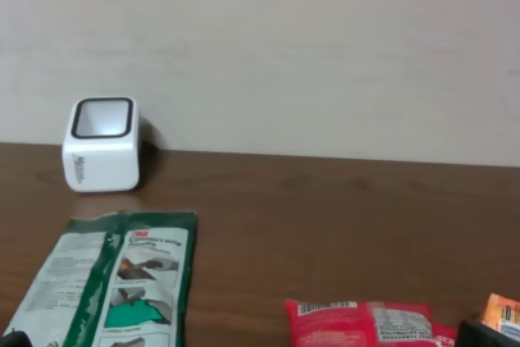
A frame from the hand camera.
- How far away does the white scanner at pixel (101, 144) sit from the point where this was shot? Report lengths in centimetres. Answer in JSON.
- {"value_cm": 47}
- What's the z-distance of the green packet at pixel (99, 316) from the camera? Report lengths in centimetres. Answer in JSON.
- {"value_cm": 31}
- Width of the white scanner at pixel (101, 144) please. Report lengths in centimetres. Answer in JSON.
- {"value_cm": 9}
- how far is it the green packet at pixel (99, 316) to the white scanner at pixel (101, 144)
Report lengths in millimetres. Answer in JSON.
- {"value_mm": 229}
